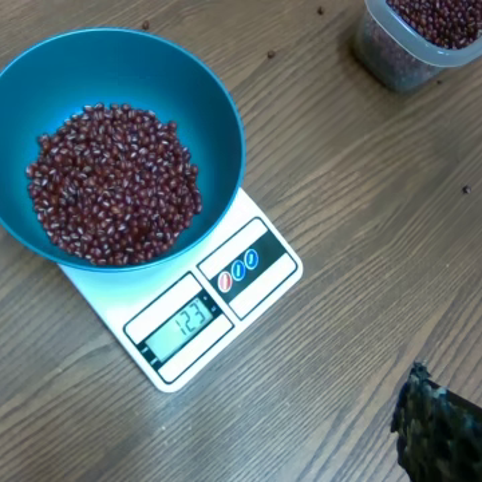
<question>In your own frame, how far and which ways do you need to move to touch the blue bowl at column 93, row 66 (cm)?</question>
<answer>7 centimeters to the left; 5 centimeters up; 27 centimeters forward.</answer>
<question>What is the projected distance from the fingertips to the white scale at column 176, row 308 along the approach direction (cm)?</question>
<answer>Roughly 20 centimeters.</answer>
